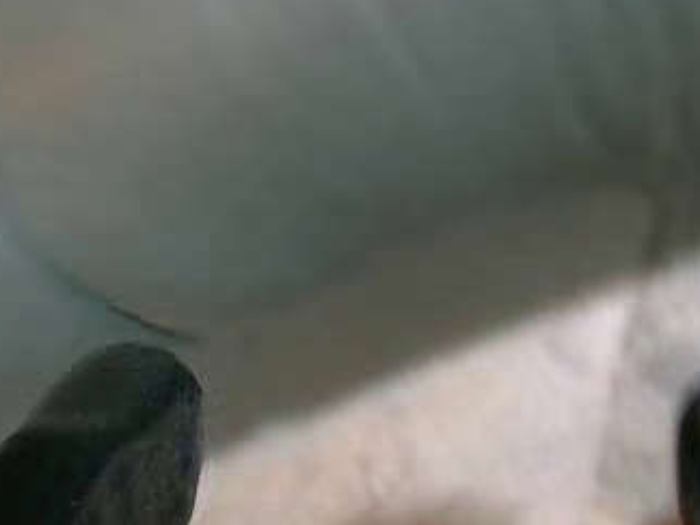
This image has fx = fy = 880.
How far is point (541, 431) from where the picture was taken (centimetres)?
67.1cm.
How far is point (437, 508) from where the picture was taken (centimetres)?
69.4cm.
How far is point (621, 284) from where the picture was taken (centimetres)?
65.9cm.
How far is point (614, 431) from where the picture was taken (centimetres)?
65.4cm.
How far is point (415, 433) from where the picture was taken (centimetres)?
70.3cm.
